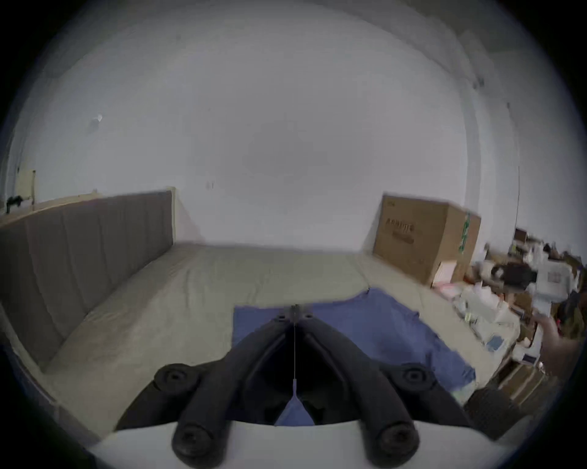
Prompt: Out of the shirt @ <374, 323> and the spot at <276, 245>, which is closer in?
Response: the shirt @ <374, 323>

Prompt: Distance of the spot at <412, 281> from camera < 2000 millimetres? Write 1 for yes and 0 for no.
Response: 1

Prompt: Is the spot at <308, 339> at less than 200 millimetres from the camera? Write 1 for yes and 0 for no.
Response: 1

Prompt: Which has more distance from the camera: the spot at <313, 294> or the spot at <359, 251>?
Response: the spot at <359, 251>

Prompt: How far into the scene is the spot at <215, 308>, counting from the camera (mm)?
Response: approx. 496 millimetres

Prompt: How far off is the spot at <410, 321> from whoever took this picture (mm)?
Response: approx. 494 millimetres

